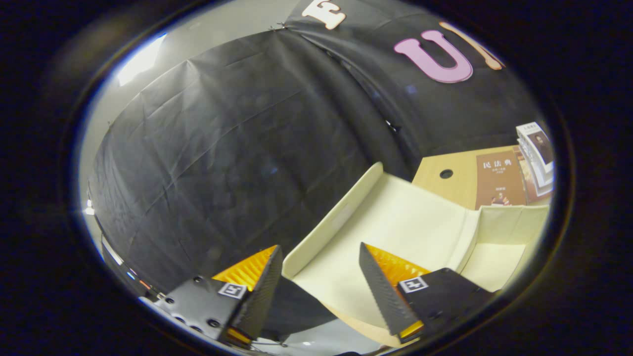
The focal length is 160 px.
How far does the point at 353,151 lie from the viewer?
70.2 centimetres

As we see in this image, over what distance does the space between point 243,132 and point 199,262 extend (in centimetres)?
61.0

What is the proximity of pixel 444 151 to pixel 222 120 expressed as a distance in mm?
1011

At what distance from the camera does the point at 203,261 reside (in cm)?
43.9

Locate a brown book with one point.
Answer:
(498, 179)

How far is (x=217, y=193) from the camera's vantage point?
491 mm

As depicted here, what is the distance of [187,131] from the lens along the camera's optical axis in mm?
431

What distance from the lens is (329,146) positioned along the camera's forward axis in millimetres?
660

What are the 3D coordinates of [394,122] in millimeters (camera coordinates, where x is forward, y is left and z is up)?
(732, -387, 373)

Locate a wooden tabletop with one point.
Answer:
(457, 185)

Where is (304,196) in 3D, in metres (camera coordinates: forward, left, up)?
(0.621, 0.061, -0.052)

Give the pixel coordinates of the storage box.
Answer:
[499, 237]

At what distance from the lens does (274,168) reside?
0.57 meters

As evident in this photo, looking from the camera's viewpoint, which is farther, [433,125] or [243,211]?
[433,125]

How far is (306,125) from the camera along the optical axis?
62.2 cm

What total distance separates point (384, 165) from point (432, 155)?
0.29 m

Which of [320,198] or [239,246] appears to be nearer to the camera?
[239,246]

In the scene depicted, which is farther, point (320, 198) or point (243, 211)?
point (320, 198)

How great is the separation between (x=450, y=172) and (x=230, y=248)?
901 mm

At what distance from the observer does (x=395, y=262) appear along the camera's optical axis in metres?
0.10
